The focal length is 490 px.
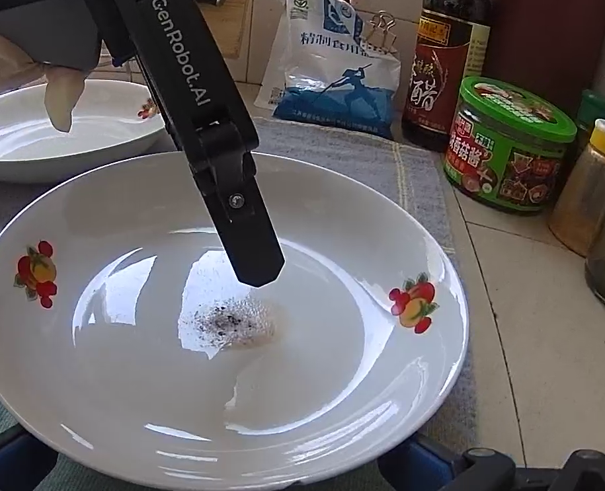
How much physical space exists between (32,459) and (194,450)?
5.1 cm

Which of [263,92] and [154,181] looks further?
[263,92]

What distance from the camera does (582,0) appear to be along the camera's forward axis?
365 millimetres

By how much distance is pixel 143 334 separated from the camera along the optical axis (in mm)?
167

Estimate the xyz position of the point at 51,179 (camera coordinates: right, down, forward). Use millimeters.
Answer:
(-159, -46, 288)

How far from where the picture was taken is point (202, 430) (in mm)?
141

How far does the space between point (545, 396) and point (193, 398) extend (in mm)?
170

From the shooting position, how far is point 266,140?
1.334 ft

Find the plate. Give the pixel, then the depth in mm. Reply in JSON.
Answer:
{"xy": [217, 380], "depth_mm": 159}

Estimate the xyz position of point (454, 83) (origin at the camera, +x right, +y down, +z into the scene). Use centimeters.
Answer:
(14.3, -15.0, 42.4)

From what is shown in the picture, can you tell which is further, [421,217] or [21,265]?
[421,217]

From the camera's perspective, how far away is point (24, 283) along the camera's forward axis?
0.15 metres

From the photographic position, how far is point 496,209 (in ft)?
1.24

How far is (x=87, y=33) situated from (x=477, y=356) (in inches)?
8.75

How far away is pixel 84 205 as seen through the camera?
0.18 m

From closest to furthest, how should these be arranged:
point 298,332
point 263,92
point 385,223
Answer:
point 298,332, point 385,223, point 263,92

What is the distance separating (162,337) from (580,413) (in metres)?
0.20

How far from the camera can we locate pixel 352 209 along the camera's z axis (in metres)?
0.21
